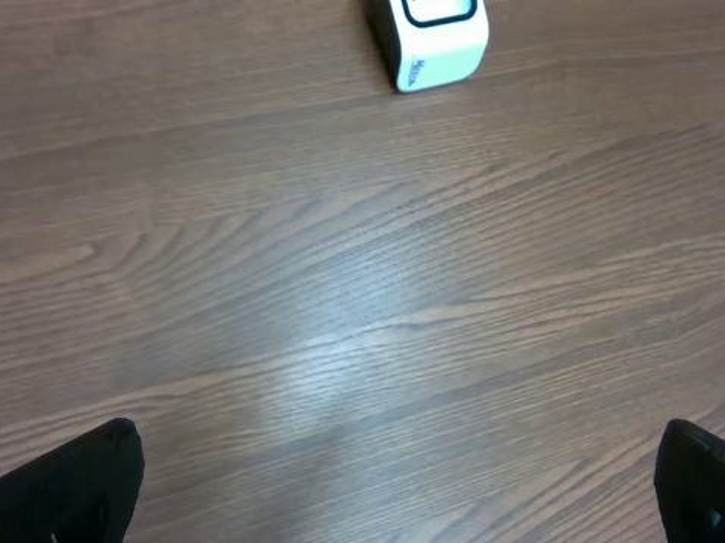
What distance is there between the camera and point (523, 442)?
414 millimetres

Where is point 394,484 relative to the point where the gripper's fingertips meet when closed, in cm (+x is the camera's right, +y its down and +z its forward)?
(2.2, 13.7, 29.6)

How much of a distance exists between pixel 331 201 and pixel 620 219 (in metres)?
0.29

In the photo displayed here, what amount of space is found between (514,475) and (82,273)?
1.272ft

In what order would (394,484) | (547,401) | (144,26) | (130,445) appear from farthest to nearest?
(144,26) > (547,401) > (394,484) > (130,445)

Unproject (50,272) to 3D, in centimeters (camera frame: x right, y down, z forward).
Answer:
(-24.1, 0.1, 39.2)

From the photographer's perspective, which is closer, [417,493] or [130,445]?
[130,445]

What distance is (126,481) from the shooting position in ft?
0.30

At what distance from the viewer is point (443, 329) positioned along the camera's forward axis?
1.402 feet

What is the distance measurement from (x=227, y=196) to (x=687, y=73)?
53.5cm

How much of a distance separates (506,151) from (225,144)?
26.7cm

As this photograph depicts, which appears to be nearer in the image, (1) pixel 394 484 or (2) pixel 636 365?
(1) pixel 394 484

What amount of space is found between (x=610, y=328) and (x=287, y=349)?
0.987ft

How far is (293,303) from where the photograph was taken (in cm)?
41.4

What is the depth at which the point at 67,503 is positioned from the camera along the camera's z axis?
0.247 ft

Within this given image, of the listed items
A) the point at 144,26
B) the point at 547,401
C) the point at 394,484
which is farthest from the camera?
the point at 144,26

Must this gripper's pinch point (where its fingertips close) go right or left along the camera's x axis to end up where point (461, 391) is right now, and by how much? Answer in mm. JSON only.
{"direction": "right", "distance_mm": 81}

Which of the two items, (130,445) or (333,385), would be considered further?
(333,385)

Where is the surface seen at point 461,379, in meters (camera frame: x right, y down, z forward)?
(0.086, 0.093, 0.419)

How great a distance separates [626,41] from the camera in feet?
1.78

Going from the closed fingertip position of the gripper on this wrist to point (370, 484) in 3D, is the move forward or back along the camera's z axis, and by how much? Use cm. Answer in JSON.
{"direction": "forward", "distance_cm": 29.3}

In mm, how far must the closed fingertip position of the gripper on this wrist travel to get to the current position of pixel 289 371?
315

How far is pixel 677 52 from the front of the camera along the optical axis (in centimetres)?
55.1

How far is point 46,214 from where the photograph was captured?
0.40 meters

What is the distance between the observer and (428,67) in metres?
0.45

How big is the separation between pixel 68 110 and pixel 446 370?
15.29 inches

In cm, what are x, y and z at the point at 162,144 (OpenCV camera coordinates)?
(-17.1, -11.0, 43.0)
